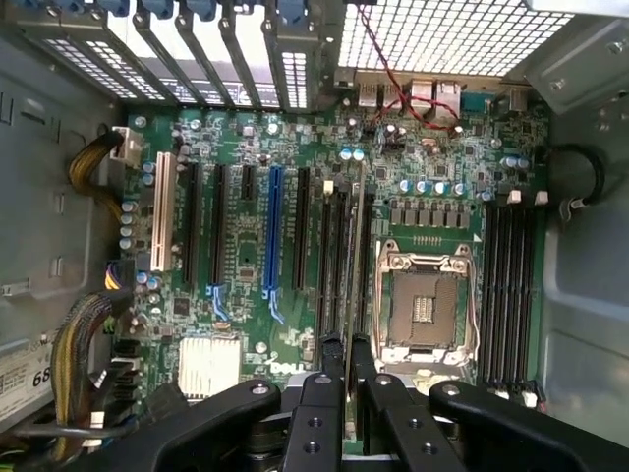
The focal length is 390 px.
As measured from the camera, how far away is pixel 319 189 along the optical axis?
0.291 m

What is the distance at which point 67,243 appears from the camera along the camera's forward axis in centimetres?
23.9

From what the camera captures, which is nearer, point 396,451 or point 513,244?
point 396,451

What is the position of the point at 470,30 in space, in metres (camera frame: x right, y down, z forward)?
(0.082, -0.110, 0.202)

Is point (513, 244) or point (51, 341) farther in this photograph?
point (513, 244)

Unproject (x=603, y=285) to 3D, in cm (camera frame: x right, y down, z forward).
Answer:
(17.8, 2.8, 23.4)

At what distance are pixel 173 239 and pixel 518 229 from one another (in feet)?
0.850

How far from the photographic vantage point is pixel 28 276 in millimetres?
206

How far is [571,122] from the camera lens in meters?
0.265

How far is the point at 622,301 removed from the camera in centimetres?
21.7

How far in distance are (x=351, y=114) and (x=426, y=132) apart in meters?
0.058

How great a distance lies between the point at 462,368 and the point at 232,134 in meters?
0.246

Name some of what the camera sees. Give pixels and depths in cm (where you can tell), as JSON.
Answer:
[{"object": "ram", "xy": [355, 246]}, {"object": "processor socket", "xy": [424, 305], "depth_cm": 29.0}]

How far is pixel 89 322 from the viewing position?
210 mm

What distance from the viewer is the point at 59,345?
0.205 metres

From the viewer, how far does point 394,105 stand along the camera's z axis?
0.903ft

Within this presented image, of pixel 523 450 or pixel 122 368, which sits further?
pixel 122 368

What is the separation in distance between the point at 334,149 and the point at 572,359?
219mm
